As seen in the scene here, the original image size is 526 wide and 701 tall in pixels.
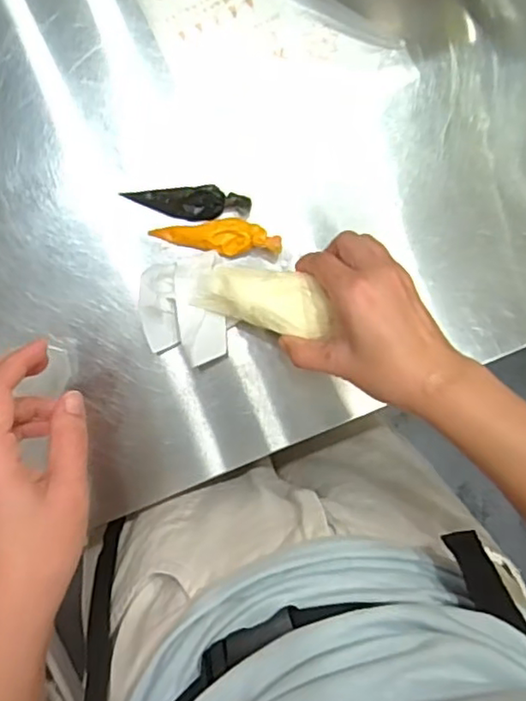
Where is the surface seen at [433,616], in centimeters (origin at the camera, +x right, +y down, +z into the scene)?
(8.6, 13.3, 31.5)

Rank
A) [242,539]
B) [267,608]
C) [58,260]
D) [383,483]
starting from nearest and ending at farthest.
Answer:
[267,608], [242,539], [58,260], [383,483]

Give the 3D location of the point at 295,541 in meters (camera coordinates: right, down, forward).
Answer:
(0.021, 0.120, 0.395)

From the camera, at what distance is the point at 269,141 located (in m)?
0.47

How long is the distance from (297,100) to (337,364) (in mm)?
208

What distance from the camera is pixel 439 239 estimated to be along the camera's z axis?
500mm

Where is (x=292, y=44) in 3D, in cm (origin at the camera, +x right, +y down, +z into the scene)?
(2.2, -22.3, 46.3)

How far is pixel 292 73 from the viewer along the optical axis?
46.5 cm

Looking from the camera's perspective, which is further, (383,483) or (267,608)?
(383,483)

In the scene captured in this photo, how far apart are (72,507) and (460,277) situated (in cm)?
34.6

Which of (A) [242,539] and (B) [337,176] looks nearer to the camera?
(A) [242,539]

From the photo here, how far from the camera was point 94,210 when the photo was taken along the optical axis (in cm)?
45.7

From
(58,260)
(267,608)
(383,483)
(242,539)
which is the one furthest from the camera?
(383,483)

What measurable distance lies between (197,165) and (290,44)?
4.37 inches

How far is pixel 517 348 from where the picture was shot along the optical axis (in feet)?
1.67

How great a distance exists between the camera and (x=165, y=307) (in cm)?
46.1

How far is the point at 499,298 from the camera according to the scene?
0.51 m

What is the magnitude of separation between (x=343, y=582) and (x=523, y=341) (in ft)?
0.87

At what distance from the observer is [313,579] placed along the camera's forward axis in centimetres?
35.9

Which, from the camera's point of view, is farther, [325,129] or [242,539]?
[325,129]

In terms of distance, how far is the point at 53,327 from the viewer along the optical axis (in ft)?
1.52

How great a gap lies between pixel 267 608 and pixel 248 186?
0.979 ft

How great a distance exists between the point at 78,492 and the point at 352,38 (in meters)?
0.37
